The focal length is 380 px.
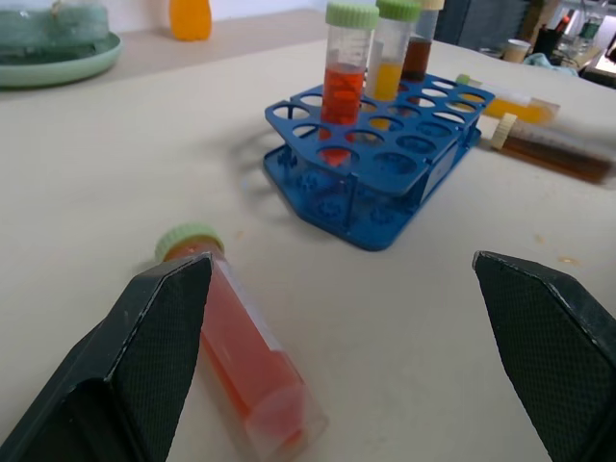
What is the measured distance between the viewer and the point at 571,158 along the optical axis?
13.85 inches

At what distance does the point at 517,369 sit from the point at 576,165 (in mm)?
349

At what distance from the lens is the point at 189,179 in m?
0.28

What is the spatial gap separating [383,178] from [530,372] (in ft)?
0.52

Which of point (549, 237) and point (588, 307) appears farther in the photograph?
point (549, 237)

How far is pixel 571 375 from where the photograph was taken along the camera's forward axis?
0.07 metres

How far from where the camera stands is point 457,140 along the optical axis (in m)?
0.29

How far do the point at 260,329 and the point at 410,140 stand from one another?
18.4 cm

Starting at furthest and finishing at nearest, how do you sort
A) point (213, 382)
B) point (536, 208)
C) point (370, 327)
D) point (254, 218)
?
point (536, 208), point (254, 218), point (370, 327), point (213, 382)

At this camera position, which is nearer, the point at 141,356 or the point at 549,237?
the point at 141,356

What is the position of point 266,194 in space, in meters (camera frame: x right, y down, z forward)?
(-0.030, -0.026, 0.275)

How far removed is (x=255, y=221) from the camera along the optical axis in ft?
0.82

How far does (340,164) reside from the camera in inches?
9.51

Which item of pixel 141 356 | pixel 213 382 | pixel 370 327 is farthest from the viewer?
pixel 370 327

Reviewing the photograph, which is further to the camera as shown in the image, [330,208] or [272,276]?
[330,208]

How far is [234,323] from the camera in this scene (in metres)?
0.16

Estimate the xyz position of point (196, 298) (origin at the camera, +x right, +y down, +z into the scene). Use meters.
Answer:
(-0.026, 0.016, 0.090)

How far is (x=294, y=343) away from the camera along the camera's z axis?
0.18 metres

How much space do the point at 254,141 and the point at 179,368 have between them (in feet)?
0.92

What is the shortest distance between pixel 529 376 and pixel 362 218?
18.4 centimetres

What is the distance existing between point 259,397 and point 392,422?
2.21 inches

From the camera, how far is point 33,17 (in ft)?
1.26

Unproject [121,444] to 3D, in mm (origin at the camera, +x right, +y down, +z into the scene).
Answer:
(-30, 34, 61)
